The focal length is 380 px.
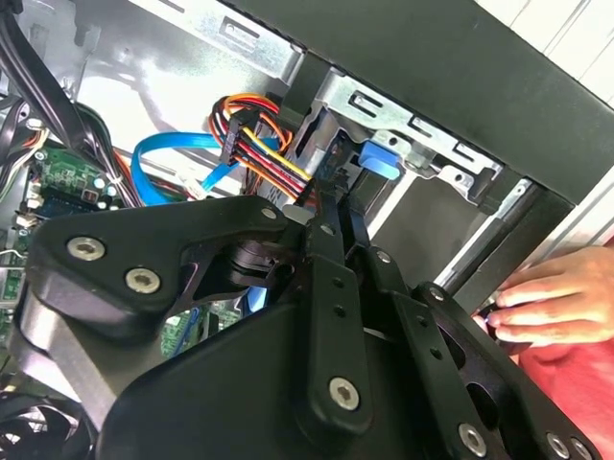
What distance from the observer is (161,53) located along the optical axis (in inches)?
10.39

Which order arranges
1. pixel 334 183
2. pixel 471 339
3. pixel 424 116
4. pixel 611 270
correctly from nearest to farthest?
pixel 471 339, pixel 424 116, pixel 334 183, pixel 611 270

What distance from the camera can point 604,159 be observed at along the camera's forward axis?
0.490ft

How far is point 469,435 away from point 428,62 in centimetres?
10.6

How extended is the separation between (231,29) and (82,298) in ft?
0.292

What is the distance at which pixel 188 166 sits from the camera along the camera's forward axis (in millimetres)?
310

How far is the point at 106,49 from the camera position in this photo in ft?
0.849

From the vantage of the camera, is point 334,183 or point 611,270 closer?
point 334,183

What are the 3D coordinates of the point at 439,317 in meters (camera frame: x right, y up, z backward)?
(0.039, -0.026, -0.110)

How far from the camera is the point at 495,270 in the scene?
0.174 metres

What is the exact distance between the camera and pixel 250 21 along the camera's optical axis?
0.113 meters

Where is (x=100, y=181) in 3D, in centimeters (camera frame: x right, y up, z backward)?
(-15.3, 3.5, -28.3)

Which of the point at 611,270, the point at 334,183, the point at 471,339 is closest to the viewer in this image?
the point at 471,339

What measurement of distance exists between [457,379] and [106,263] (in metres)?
0.072

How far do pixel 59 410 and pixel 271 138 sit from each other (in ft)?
1.061

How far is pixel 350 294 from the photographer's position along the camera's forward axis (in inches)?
3.48

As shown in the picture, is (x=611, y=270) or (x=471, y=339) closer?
(x=471, y=339)

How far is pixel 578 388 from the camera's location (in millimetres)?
474

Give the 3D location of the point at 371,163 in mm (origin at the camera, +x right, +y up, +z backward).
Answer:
(26, 26, -152)

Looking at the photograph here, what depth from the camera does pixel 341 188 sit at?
0.157 m

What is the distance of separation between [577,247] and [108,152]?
18.34 inches

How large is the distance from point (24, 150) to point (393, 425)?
0.298 metres
